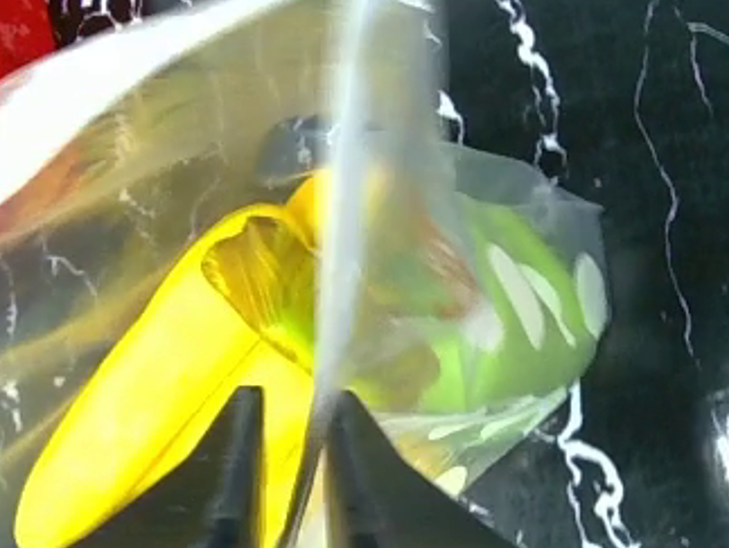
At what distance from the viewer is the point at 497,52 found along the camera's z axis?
0.36 metres

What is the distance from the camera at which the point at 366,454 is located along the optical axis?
11.2 cm

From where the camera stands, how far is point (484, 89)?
36.0 cm

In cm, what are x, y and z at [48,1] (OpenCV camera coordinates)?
(-16.1, -13.9, 44.2)

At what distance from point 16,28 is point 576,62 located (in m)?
0.25

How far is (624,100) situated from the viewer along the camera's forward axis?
34.1 centimetres

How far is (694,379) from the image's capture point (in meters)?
0.33

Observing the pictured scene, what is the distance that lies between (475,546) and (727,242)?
0.27 meters

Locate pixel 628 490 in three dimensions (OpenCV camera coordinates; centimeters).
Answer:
(9.7, 8.0, 33.0)

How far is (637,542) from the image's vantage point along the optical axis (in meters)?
0.33

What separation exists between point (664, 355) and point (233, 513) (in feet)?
0.88

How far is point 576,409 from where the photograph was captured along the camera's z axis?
1.111 ft

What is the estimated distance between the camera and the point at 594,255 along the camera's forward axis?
33.8 cm

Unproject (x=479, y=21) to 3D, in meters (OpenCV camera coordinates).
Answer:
(0.046, -0.102, 0.363)

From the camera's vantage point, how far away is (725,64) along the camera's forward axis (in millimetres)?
330

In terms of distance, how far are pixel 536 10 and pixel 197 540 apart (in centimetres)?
31.3
